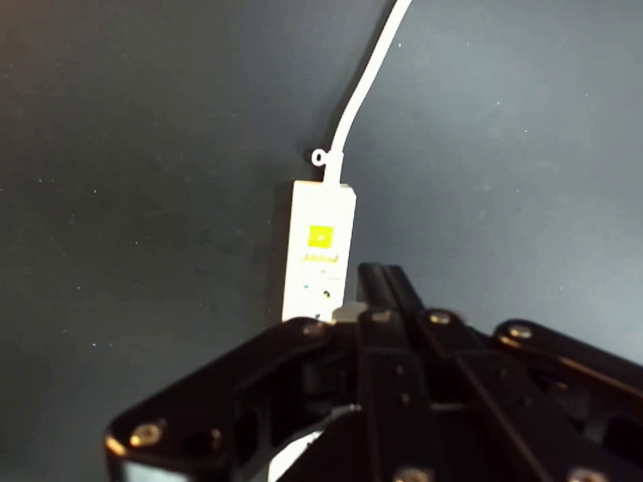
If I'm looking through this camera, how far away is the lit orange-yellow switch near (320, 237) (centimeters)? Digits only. 40.9
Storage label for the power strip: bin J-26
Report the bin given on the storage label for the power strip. The power strip goes in bin J-26.
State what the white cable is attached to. the end of the white power strip
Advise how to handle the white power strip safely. Grip it by its plastic body rather than pulling on the cord.
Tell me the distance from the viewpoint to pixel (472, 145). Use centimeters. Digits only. 43.5
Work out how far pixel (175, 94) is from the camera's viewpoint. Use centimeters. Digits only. 39.9
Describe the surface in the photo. It is a dark, smooth surface with small light specks scattered on it.
